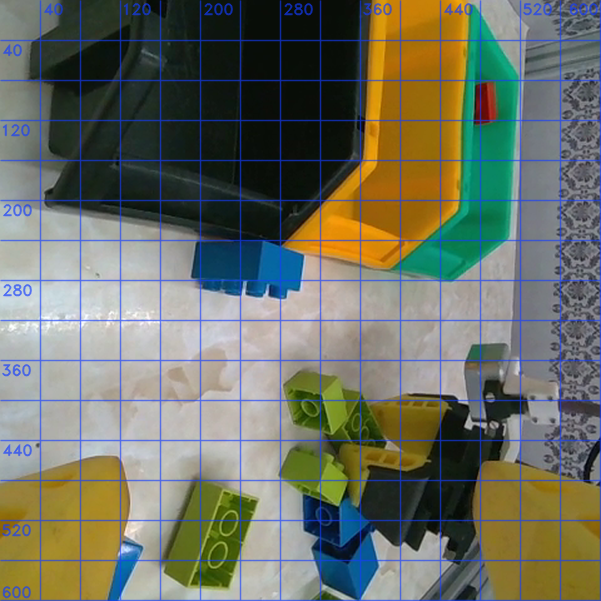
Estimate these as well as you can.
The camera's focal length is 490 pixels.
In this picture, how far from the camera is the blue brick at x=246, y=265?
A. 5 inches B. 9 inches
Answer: B.
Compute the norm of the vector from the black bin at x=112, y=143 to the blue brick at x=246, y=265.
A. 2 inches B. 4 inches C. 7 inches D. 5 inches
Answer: B.
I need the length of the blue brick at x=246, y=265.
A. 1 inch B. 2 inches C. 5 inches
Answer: B.
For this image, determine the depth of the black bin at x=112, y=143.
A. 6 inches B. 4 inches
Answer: A.
